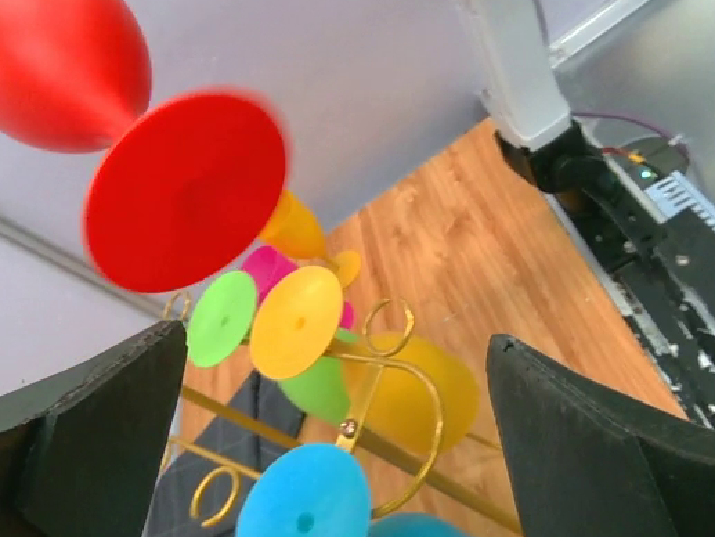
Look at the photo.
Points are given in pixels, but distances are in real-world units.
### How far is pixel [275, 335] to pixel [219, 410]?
It comes to 6.7 inches.

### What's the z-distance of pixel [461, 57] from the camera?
Depth: 32.7 inches.

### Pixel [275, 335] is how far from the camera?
Depth: 13.3 inches.

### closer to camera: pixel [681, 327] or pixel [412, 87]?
pixel [681, 327]

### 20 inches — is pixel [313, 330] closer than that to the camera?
yes

